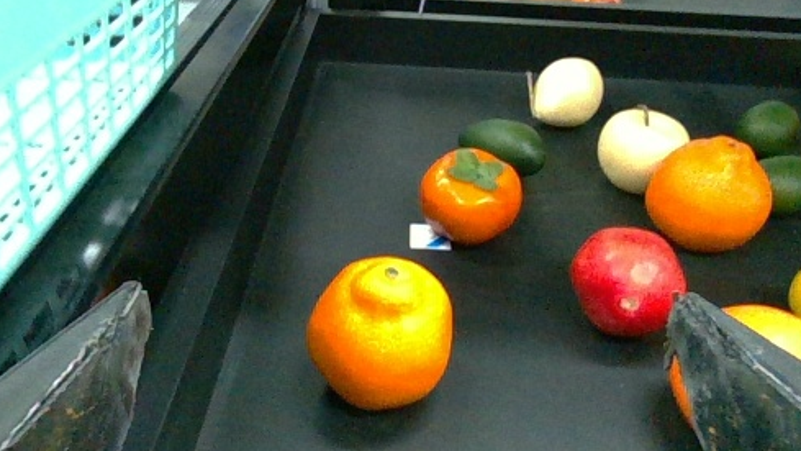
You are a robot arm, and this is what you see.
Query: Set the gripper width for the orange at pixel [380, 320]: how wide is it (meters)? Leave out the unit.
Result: 0.096
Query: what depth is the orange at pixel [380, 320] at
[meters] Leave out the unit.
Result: 0.417
